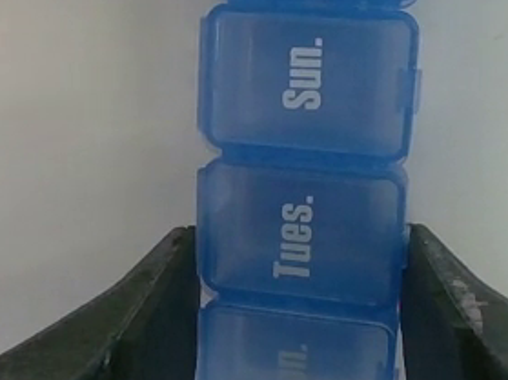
What length does the organiser at (294, 80) have? (in millimeters) Return JSON.
=> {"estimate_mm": 37}
How far away from the viewer does the organiser at (294, 80) sit? (in millimeters) Return JSON.
=> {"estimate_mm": 120}
Quick one: is the organiser at (294, 80) under 40 mm wide? Return JSON.
=> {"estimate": true}
